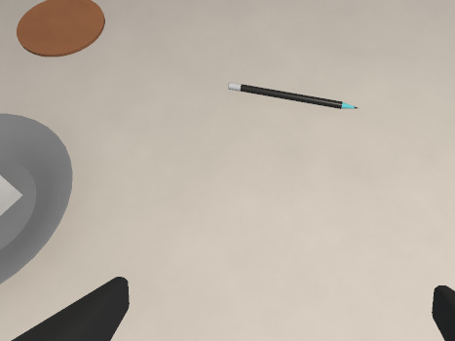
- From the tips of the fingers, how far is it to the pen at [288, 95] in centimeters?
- 29.2 cm
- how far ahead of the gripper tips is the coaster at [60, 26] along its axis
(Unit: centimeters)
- 34.4 cm
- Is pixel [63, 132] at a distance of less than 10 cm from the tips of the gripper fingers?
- No
